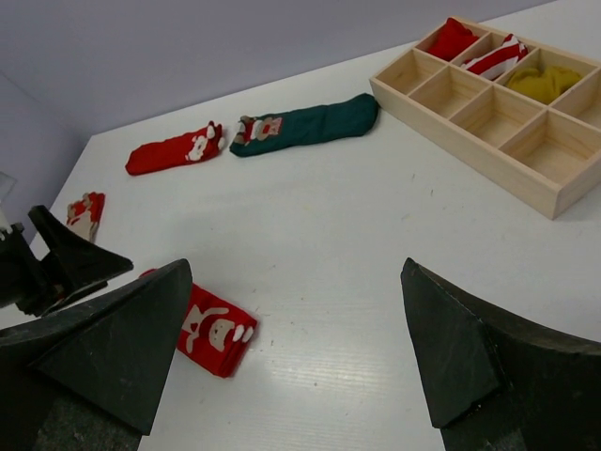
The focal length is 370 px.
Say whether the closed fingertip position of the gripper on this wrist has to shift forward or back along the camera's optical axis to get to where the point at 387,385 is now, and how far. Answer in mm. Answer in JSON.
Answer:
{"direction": "forward", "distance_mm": 221}

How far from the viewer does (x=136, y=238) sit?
65.4 cm

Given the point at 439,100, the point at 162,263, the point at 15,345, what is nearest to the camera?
the point at 15,345

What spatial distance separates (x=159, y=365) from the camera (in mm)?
120

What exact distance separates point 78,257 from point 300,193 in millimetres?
298

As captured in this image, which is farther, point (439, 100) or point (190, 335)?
point (439, 100)

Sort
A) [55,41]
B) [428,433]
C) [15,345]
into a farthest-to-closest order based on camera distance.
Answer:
[55,41] > [428,433] > [15,345]

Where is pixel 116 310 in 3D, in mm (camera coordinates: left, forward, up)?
(49, 95, -22)

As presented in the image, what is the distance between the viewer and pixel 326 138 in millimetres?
586

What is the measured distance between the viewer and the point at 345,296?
0.439m

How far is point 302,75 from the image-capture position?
0.714 m

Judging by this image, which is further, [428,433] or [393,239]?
[393,239]

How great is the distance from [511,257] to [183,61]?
0.681 m

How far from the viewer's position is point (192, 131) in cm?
76.7

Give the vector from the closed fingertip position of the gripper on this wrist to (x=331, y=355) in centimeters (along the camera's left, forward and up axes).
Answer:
(-3.2, 25.9, -12.8)

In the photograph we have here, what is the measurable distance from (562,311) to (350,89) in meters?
0.459

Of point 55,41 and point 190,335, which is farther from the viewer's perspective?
point 55,41

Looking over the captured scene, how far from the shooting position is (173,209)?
65.5cm

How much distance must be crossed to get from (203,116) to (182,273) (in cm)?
70.6

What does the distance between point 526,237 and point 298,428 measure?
1.033ft

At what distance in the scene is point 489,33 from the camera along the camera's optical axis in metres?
0.498

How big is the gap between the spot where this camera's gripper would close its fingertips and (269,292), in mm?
345

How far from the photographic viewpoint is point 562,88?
419 mm

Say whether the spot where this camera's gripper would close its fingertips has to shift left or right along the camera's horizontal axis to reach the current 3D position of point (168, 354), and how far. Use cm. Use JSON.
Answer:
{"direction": "left", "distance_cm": 4.3}

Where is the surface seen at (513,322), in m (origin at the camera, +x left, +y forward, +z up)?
(-0.048, 0.085, -0.023)

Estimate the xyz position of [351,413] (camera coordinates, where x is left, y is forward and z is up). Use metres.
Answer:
(-0.044, 0.369, -0.192)

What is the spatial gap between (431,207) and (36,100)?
947 mm
